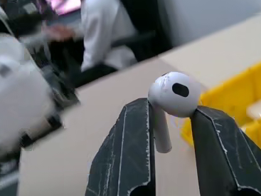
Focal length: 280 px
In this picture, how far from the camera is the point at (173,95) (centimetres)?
9.2 centimetres
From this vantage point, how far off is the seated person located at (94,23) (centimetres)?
130.4 centimetres
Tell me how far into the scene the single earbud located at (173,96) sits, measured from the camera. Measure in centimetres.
9.2 centimetres
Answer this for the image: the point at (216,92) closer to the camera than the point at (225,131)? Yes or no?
no
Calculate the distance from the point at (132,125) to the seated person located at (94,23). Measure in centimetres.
128.8 centimetres
